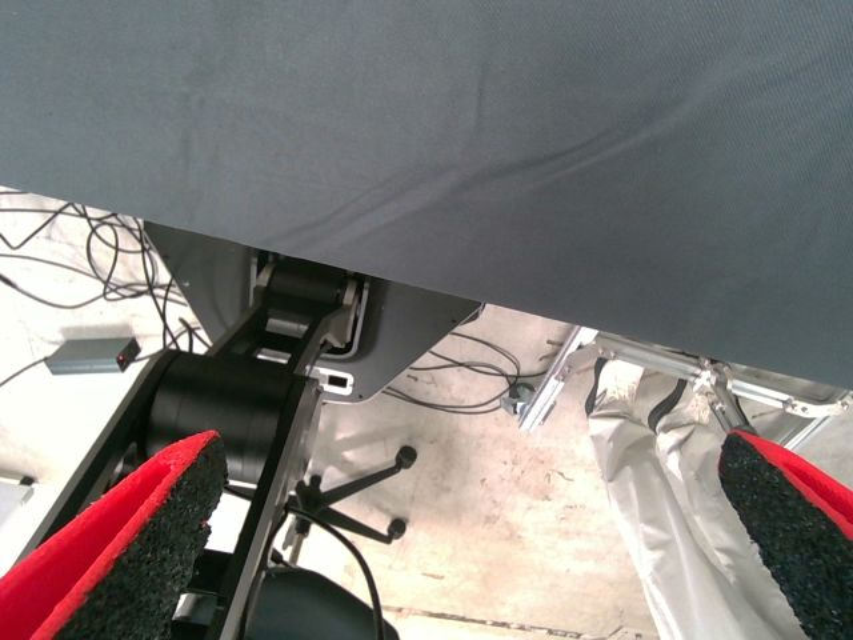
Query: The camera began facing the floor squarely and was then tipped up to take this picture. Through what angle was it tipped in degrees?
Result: 34 deg.
